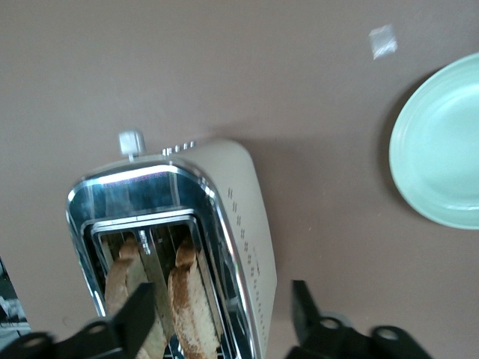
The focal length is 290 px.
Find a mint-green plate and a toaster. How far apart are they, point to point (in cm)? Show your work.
Mint-green plate: pixel (435, 137), depth ≈ 34.4 cm
Toaster: pixel (193, 191), depth ≈ 22.9 cm
Offset in the image plane ≈ 27.6 cm
Depth offset = 34.4 - 22.9 = 11.5 cm
Total distance = √(offset in the image plane² + depth offset²) = √(27.6² + 11.5²) = 29.9 cm
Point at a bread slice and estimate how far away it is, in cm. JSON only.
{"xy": [193, 323], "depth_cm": 21.5}
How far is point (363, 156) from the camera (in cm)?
37.1
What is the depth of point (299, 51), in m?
0.355
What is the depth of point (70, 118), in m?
0.436
